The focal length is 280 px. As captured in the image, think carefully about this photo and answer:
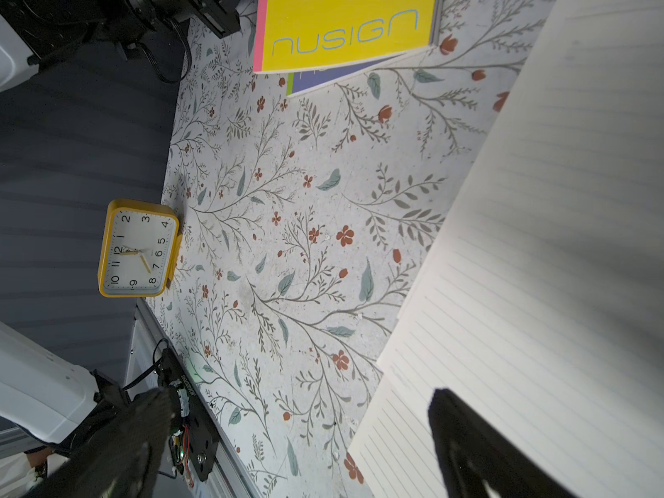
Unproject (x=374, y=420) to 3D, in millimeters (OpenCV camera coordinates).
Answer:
(30, 118, 213)

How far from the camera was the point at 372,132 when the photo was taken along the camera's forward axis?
0.227 meters

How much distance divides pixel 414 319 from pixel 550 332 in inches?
2.67

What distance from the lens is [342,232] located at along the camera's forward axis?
0.242 meters

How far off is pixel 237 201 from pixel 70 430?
291mm

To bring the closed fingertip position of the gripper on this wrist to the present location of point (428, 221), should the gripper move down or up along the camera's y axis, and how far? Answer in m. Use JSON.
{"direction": "up", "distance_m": 0.067}

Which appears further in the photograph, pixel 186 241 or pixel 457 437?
pixel 186 241

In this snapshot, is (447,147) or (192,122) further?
(192,122)

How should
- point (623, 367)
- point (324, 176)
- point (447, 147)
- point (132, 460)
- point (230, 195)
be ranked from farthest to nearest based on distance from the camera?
point (230, 195) → point (324, 176) → point (447, 147) → point (623, 367) → point (132, 460)

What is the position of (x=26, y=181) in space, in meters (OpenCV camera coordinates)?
(-0.502, -0.104, 0.402)

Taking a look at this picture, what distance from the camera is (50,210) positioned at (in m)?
0.434

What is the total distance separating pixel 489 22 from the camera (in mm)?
179

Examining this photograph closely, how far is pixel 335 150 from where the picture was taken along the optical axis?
25.0cm

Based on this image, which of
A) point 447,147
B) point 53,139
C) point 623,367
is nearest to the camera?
point 623,367

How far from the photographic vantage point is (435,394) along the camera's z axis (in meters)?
0.098

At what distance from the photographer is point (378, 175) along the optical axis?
0.729ft

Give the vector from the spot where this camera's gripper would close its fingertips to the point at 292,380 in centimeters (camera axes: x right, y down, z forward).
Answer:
(-3.0, 7.0, 17.4)

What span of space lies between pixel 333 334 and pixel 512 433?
127 millimetres

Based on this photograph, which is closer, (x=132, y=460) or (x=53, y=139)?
(x=132, y=460)

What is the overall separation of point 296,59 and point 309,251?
16.7 centimetres

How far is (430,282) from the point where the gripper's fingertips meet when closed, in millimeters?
124

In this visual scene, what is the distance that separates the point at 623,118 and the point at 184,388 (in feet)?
1.649

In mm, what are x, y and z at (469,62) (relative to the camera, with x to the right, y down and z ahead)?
(86, -111, 186)

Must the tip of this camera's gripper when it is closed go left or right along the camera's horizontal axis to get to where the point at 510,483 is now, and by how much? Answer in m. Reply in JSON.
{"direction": "right", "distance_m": 0.049}

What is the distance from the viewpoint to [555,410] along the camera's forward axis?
0.492 ft

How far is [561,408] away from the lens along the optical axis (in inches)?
5.85

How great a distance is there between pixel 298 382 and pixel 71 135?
0.532m
